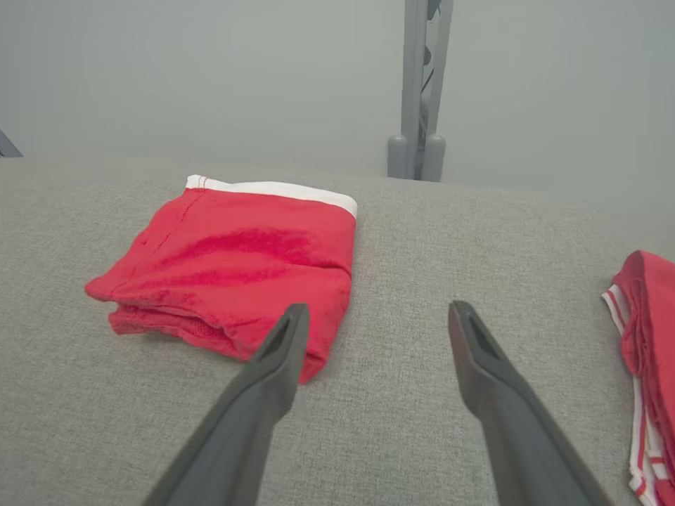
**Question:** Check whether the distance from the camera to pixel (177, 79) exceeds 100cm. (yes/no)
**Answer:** No

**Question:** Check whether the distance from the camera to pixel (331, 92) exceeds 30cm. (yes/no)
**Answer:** Yes

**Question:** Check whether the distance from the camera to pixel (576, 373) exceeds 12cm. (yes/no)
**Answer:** Yes

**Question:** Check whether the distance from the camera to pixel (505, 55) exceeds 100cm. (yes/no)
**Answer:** No

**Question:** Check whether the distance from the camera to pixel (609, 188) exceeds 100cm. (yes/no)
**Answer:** No

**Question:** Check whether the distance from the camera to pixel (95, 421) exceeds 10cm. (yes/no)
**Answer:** Yes

